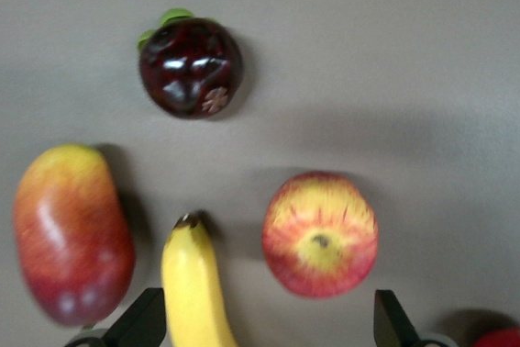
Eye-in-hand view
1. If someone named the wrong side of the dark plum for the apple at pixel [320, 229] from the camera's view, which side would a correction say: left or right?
right
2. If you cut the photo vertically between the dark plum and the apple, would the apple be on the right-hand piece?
yes
